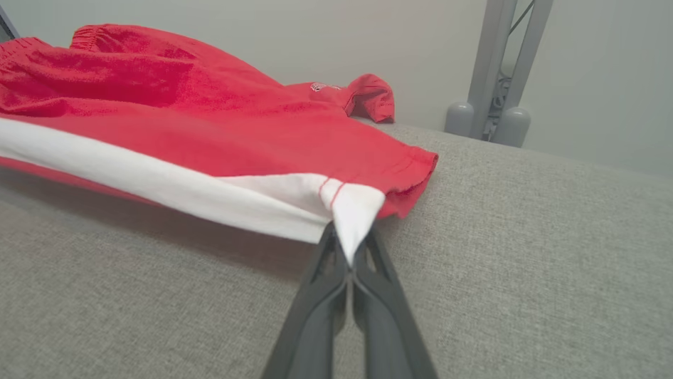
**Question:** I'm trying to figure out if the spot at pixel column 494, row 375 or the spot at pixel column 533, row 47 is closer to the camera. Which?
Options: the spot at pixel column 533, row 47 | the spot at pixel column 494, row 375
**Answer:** the spot at pixel column 494, row 375

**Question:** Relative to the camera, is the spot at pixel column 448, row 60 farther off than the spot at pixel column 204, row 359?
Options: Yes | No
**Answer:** Yes

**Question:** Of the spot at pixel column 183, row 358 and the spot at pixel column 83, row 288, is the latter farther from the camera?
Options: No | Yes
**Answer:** Yes

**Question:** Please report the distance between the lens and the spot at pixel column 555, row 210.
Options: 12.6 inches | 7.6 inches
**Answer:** 7.6 inches

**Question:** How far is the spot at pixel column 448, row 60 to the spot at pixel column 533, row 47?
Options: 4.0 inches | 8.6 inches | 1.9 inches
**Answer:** 4.0 inches

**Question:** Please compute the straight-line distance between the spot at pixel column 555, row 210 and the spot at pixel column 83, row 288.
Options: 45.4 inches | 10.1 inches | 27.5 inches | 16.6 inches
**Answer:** 10.1 inches

